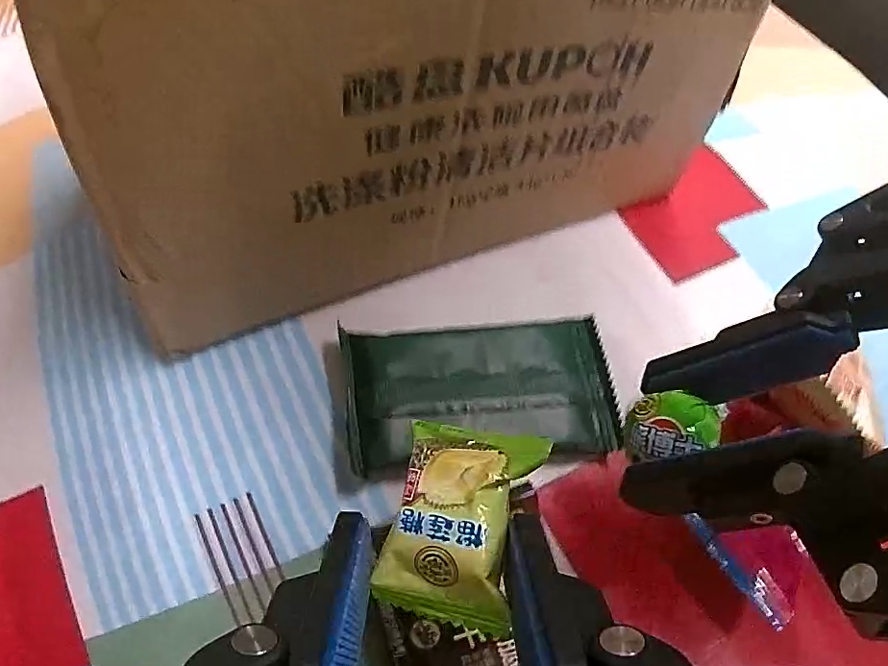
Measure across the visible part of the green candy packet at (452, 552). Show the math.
Real span ≈ 4.2 cm
Endpoints: (438, 619), (479, 433)
Span in pixels = sqrt((479 - 438)^2 + (619 - 433)^2) = 190 px
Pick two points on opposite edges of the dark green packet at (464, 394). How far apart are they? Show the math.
Real span ≈ 9.0 cm
Endpoints: (346, 403), (611, 383)
Span in pixels = sqrt((611 - 346)^2 + (403 - 383)^2) = 266 px
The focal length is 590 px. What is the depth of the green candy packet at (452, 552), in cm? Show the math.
Depth = focal length * real span / span in pixels = 590 * 4.2 / 190 = 13.0 cm
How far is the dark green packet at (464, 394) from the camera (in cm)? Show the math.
Depth = focal length * real span / span in pixels = 590 * 9.0 / 266 = 20.0 cm
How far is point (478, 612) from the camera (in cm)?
11.9
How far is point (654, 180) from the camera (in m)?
0.237
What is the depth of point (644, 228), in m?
0.248
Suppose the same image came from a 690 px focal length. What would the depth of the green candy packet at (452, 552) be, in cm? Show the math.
Depth = focal length * real span / span in pixels = 690 * 4.2 / 190 = 15.3 cm
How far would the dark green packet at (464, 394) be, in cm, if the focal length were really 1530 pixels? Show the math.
Depth = focal length * real span / span in pixels = 1530 * 9.0 / 266 = 51.8 cm
